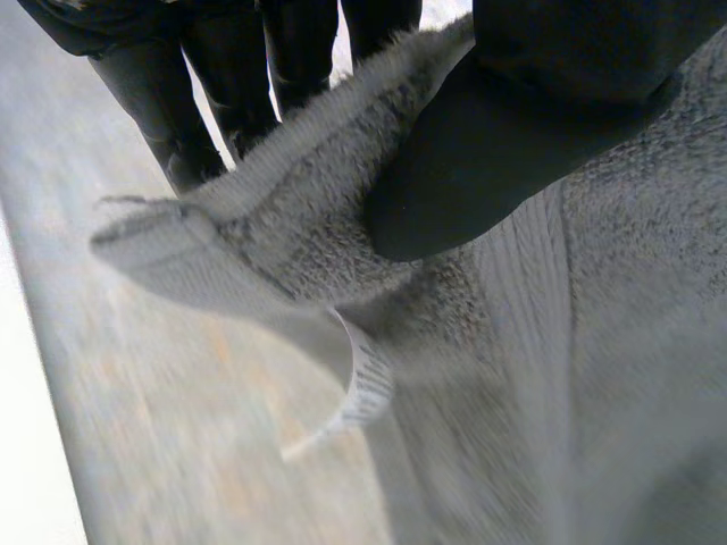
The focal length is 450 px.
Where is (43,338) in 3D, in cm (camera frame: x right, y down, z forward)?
(-44.4, 8.7, 61.2)

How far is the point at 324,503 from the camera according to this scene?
528 millimetres

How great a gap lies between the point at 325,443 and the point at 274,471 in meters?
0.070

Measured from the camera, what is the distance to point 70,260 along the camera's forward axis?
649 millimetres

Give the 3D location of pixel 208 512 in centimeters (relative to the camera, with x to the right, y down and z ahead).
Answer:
(-18.7, 28.4, 53.0)

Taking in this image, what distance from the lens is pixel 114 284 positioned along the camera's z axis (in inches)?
24.93

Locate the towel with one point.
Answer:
[342, 261]

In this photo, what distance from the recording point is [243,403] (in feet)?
1.870

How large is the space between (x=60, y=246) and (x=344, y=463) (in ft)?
1.704

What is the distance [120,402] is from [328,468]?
285 mm

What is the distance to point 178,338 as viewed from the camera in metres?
0.602

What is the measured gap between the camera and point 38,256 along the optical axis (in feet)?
2.139

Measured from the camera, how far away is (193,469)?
1.793 ft

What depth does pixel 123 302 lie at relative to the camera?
2.044 ft

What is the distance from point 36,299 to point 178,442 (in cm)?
30.3
